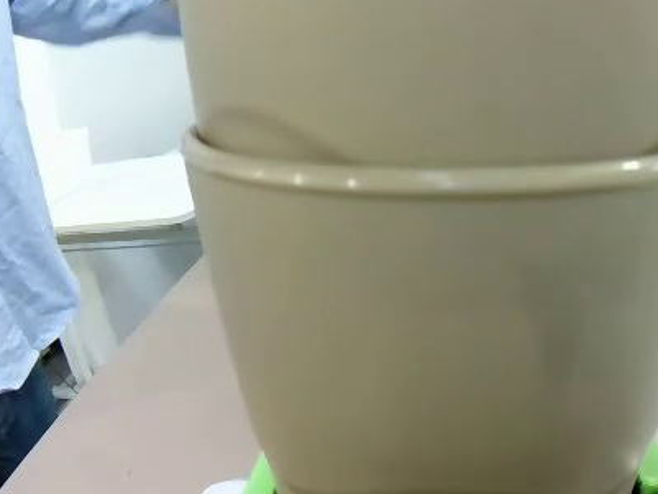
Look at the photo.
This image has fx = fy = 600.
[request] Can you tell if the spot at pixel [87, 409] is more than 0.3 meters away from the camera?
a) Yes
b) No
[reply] a
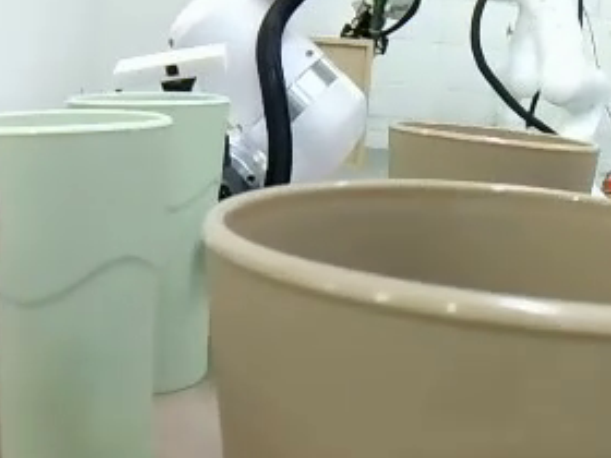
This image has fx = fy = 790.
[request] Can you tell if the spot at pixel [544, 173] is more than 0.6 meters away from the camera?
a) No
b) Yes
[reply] a
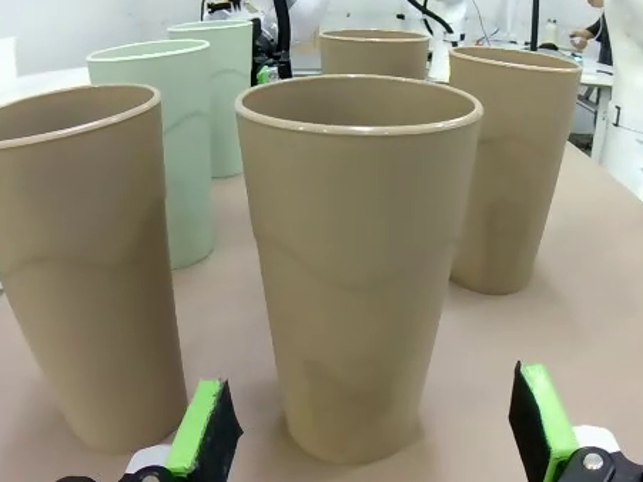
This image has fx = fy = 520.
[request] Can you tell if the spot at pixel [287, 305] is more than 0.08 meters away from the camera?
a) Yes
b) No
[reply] a
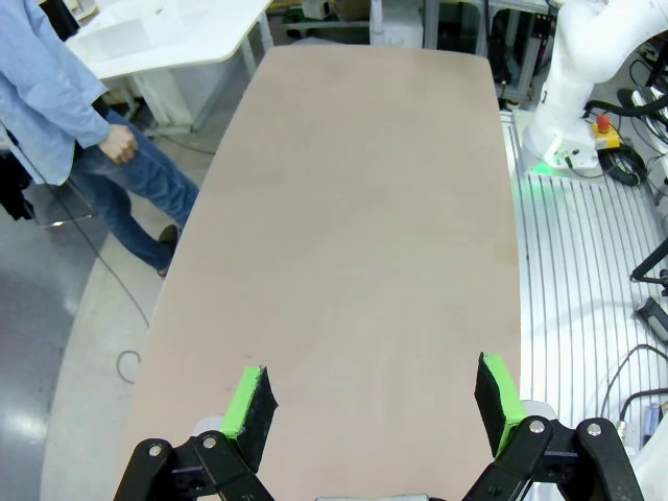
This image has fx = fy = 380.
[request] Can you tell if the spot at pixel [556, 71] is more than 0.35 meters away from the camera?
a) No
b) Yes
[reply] b
